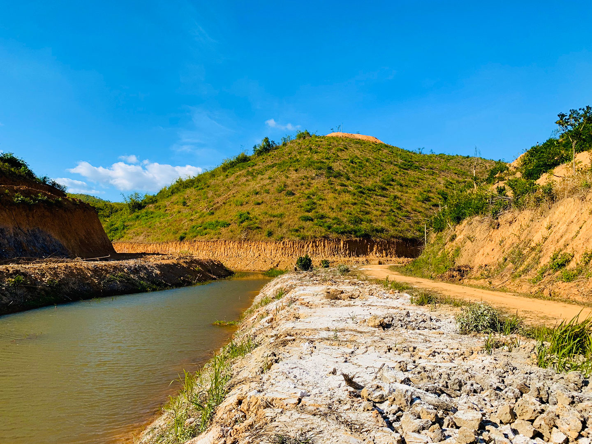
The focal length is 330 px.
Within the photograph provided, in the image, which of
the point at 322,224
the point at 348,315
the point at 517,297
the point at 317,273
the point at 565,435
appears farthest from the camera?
the point at 322,224

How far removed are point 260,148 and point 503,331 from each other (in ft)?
204

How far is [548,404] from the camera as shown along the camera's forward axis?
3.45 meters

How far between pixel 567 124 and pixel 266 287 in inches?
733

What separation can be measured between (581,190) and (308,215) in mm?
28124

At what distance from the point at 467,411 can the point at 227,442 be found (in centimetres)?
249

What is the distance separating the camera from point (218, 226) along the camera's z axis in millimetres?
39781

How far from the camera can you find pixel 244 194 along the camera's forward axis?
4691 cm

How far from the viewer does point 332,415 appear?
136 inches

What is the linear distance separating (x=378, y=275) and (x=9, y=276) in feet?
53.5

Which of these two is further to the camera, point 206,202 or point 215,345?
point 206,202

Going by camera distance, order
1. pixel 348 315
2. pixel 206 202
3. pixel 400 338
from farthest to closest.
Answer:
pixel 206 202, pixel 348 315, pixel 400 338

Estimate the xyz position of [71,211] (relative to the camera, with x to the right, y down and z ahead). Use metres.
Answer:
(-16.12, -0.75, 23.75)

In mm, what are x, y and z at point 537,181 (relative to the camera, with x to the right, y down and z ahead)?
(13125, -2227, 18016)

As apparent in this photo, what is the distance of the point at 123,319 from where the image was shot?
1152 cm

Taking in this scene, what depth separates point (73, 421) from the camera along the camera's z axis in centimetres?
503

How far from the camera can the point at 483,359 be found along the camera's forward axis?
4.73 meters

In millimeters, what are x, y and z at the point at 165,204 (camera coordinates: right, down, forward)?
(-21218, -2849, 53969)

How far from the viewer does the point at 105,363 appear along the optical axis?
285 inches

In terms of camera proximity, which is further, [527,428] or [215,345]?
[215,345]

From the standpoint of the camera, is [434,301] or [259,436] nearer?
[259,436]

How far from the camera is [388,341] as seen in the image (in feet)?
19.5

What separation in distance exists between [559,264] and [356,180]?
39558 millimetres
